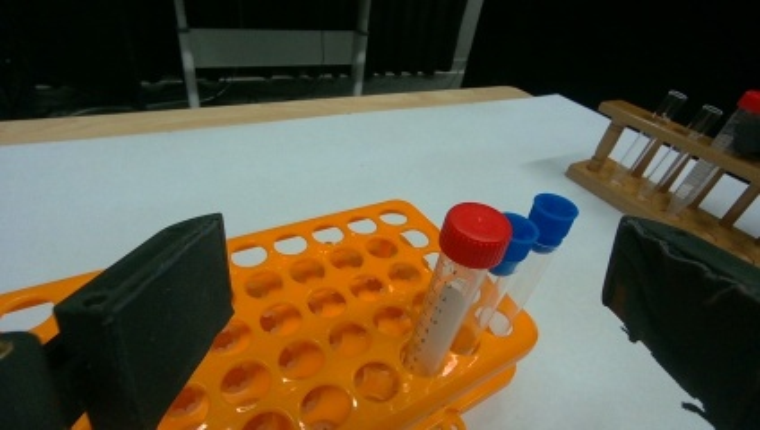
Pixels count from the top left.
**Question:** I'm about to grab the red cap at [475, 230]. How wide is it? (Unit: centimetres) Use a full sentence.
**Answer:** The red cap at [475, 230] measures 2.0 cm across.

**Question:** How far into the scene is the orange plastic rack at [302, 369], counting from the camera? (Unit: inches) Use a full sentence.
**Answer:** From where the picture was taken, the orange plastic rack at [302, 369] is about 6.4 in away.

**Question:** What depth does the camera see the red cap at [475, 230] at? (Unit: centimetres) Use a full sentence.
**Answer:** The red cap at [475, 230] is at a depth of 11.7 cm.

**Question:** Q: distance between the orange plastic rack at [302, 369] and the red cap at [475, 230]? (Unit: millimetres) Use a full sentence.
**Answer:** Measured in 3D, the distance from the orange plastic rack at [302, 369] to the red cap at [475, 230] is 97 mm.

